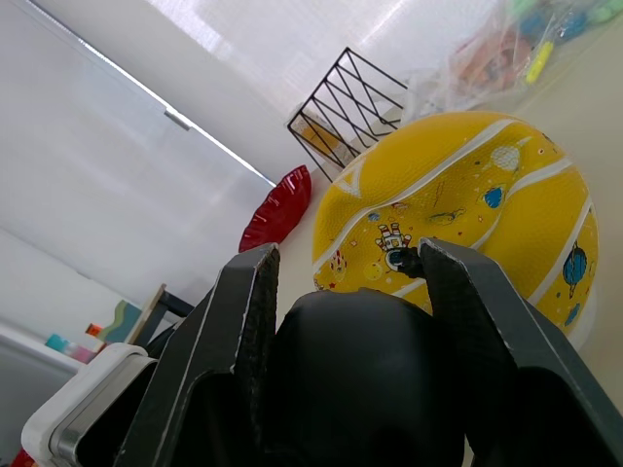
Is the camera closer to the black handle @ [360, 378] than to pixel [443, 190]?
Yes.
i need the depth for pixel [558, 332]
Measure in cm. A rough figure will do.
Its depth is about 6 centimeters.
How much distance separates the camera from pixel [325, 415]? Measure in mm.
I'd estimate 64 millimeters.
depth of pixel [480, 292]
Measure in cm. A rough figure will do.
Maybe 7 centimeters.
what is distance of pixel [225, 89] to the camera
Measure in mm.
916 millimeters from the camera.
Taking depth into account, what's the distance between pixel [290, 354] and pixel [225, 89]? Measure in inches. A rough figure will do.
It's about 37 inches.
